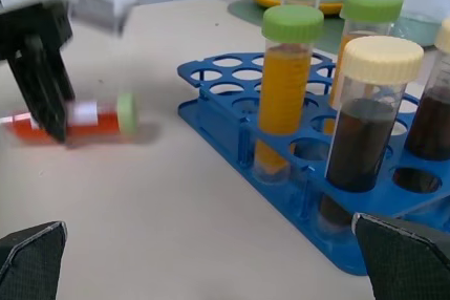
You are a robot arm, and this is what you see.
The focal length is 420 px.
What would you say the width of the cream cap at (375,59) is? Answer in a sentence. The cream cap at (375,59) has a width of 34 mm.
